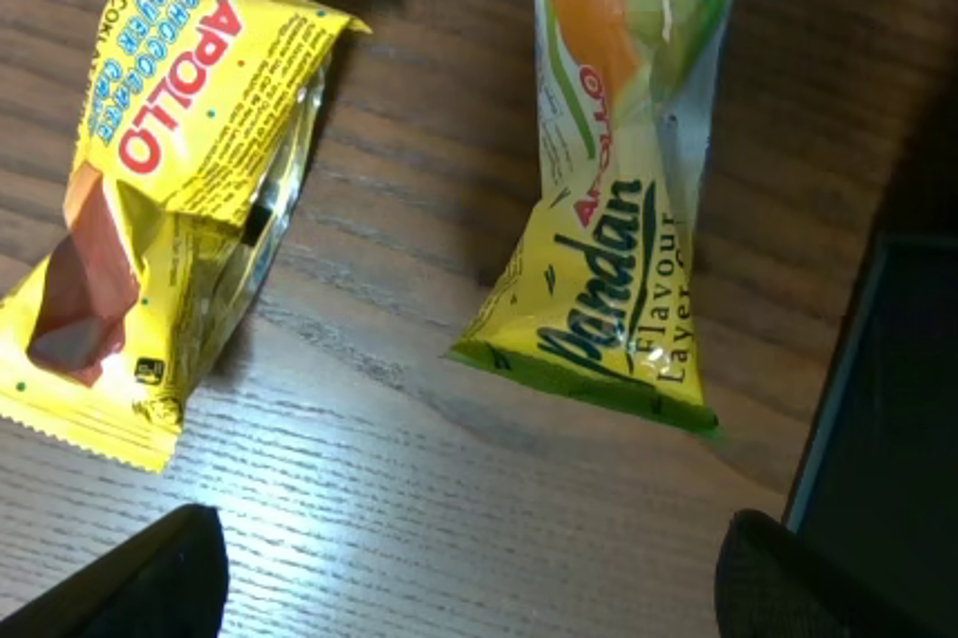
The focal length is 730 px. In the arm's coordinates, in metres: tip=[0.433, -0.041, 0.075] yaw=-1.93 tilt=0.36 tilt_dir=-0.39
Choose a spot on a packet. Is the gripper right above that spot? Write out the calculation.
Packet: at (95, 348)
Spot straight below the gripper: (458, 392)
Error right in the image ≈ -0.076 m
Error up in the image ≈ 0.015 m
Image right, in the arm's axes = (cos(yaw), sin(yaw)) = (cos(-1.93), sin(-1.93)) = (-0.352, -0.936)
Image up, in the arm's axes = (-sin(yaw), cos(yaw)) = (0.936, -0.352)
Move = error right * image right + error up * image up = -0.076 * (-0.352, -0.936) + 0.015 * (0.936, -0.352) = (0.041, 0.066) m
Goal = tip + move = (0.433, -0.041) + (0.041, 0.066) = (0.474, 0.025) m
Length of the move = sqrt(0.041^2 + 0.066^2) = 0.078 m
Lined up (within 0.02 m)? 0.078 >= 0.02, so no
